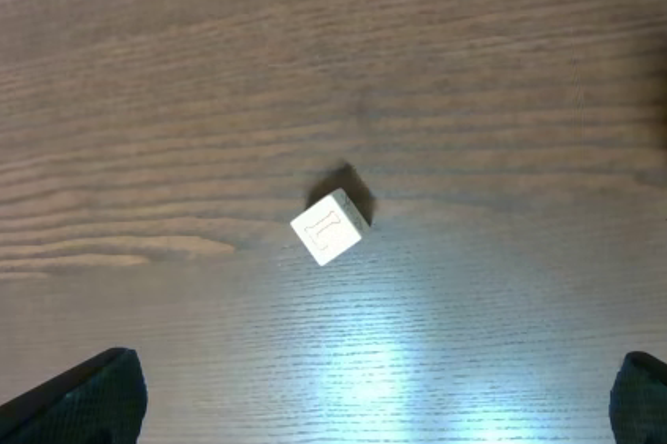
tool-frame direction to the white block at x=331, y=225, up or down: down
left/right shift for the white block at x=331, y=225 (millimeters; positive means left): 22
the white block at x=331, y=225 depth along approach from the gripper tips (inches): 6.9
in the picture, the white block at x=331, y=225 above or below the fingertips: above
